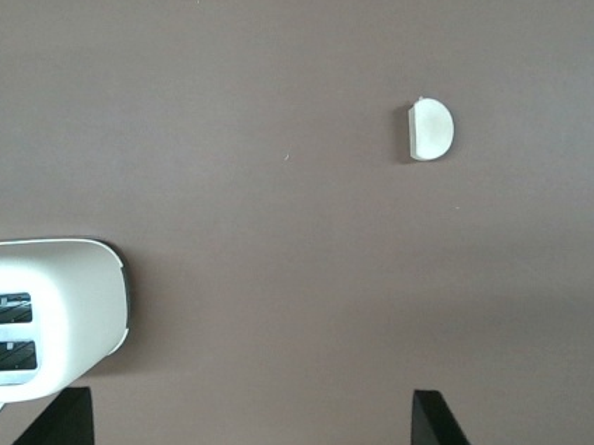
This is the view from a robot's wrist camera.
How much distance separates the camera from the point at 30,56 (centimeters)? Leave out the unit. 60.4
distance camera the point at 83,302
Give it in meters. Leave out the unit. 0.506
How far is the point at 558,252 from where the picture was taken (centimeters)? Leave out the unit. 60.8
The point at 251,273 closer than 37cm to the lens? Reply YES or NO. NO
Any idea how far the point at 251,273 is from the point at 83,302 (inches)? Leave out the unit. 7.3
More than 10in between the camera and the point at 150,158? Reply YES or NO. YES
